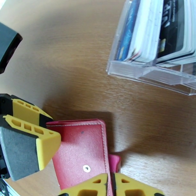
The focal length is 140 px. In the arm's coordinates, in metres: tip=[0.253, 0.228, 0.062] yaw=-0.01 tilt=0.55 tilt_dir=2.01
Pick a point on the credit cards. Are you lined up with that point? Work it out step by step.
Credit cards: at (169, 32)
Going straight down, the gripper lands at: (130, 151)
Gap right in the picture ≈ 0.039 m
Gap up in the picture ≈ 0.100 m
Picture right, in the arm's axes = (cos(yaw), sin(yaw)) = (cos(-0.01), sin(-0.01)) = (1.000, -0.010)
Picture up, in the arm's axes = (-sin(yaw), cos(yaw)) = (0.010, 1.000)
Move = gap right × picture right + gap up × picture up = 0.039 × (1.000, -0.010) + 0.100 × (0.010, 1.000) = (0.040, 0.100) m
New position = tip + move = (0.253, 0.228) + (0.040, 0.100) = (0.293, 0.328) m
Length of the move = √(0.040² + 0.100²) = 0.108 m
Lined up (within 0.02 m)? 0.108 ≥ 0.02, so no
